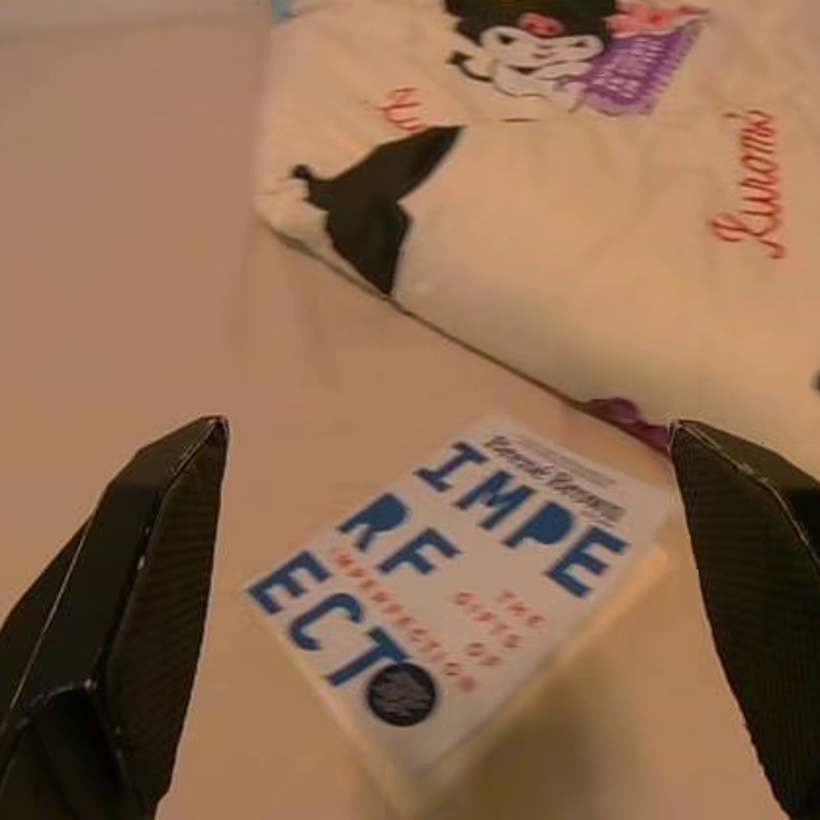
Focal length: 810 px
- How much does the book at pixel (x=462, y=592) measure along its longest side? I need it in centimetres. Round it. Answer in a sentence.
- The maximum extent of the book at pixel (x=462, y=592) is roughly 19cm.
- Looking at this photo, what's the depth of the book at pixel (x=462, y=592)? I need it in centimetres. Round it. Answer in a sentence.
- The book at pixel (x=462, y=592) is at a depth of 40cm.
